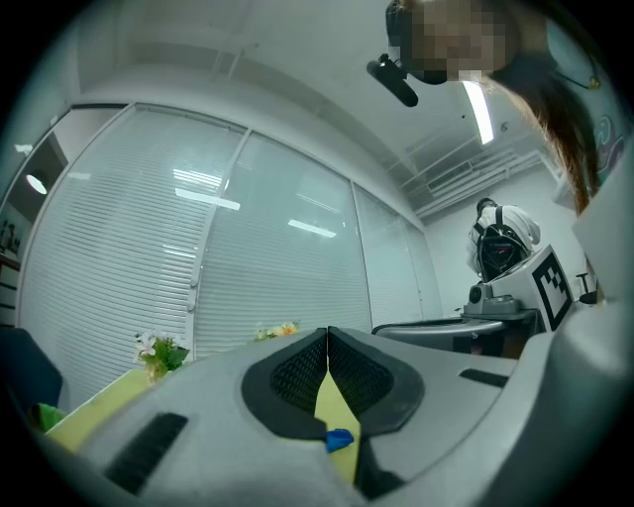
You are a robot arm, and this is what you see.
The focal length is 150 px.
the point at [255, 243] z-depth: 0.72m
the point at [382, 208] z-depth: 1.74m
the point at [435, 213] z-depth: 2.63m
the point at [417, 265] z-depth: 1.87m
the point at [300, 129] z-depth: 1.29m
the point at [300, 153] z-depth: 1.16m
